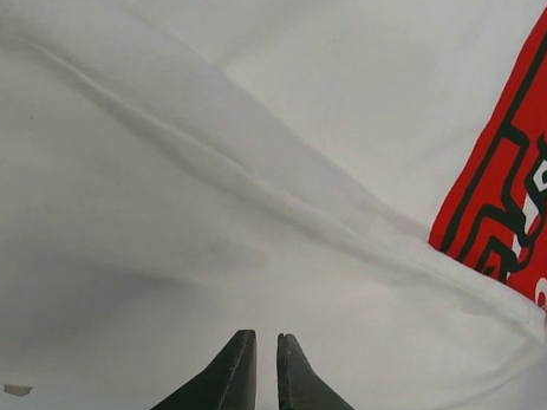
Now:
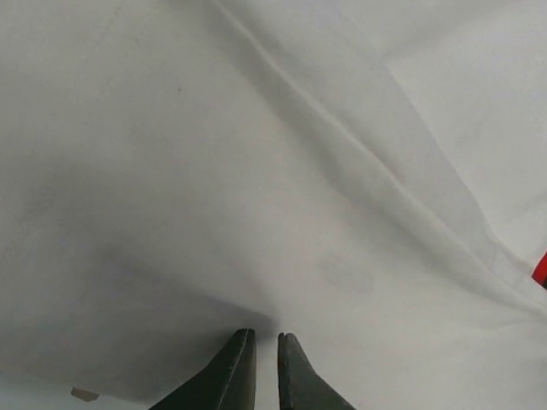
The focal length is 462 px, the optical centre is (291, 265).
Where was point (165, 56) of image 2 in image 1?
[13, 90]
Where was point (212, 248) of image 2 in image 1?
[100, 250]
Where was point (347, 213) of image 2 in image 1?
[224, 200]
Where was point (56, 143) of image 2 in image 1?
out of view
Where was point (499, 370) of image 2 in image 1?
[418, 322]
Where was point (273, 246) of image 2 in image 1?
[159, 240]
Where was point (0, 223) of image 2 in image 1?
out of view
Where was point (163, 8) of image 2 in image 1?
[0, 50]
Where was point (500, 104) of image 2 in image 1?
[354, 82]
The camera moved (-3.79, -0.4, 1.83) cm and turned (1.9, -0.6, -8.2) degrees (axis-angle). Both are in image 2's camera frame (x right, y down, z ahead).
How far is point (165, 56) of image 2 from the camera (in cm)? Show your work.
Same point in image 1: (13, 90)
Lens distortion: small
Corrected for the turn = (13, 90) rotated by (-1.9, 0.6, 8.2) degrees = (49, 72)
Parallax in x = 49 - 165 = -116 px
Pixels from centre = 49 - 291 = -242 px
Depth = (focal length × move right - pixels from centre × move ahead) / parallax = (462 × (-3.79) - (-242) × 1.83) / (-116) = (-1750.98 - (-442.86)) / (-116) = -1308.12 / (-116) = 11.3 cm
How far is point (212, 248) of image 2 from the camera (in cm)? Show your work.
Same point in image 1: (100, 250)
Lens distortion: small
Corrected for the turn = (100, 250) rotated by (-1.9, 0.6, 8.2) degrees = (109, 239)
Parallax in x = 109 - 212 = -103 px
Pixels from centre = 109 - 291 = -182 px
Depth = (focal length × move right - pixels from centre × move ahead) / parallax = (462 × (-3.79) - (-182) × 1.83) / (-103) = (-1750.98 - (-333.06)) / (-103) = -1417.92 / (-103) = 13.8 cm
